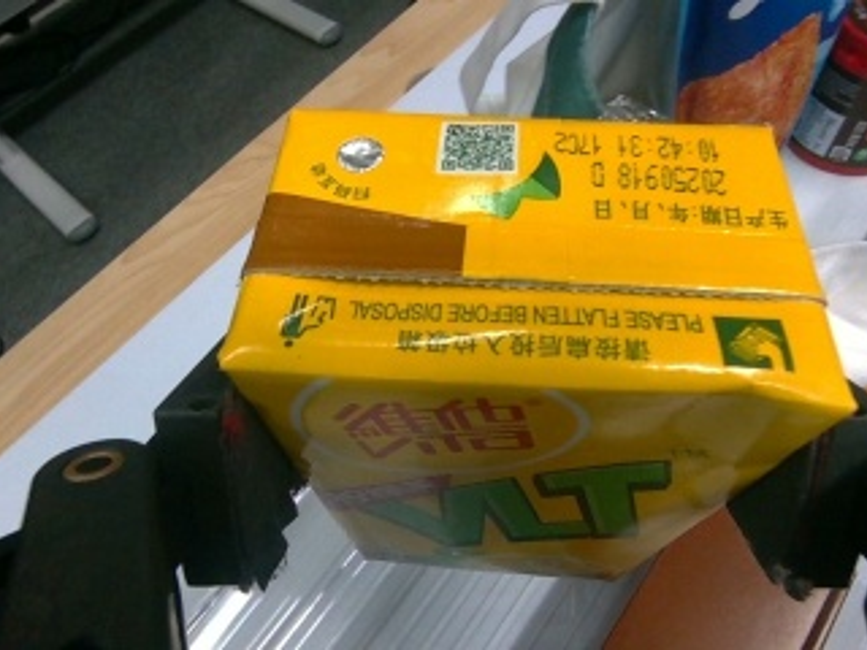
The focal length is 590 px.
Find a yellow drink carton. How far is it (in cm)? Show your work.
Position in the image: (532, 356)
Edge pixels: (227, 334), (838, 358)
Apparent size = √((838 − 227)² + (358 − 334)²) = 611 px
Physical size ≈ 7.0 cm
Distance from the camera = focal length × physical size ÷ apparent size = 590 × 7.0 ÷ 611 = 6.8 cm
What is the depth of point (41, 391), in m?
0.34
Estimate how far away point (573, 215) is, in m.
0.08
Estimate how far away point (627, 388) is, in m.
0.07
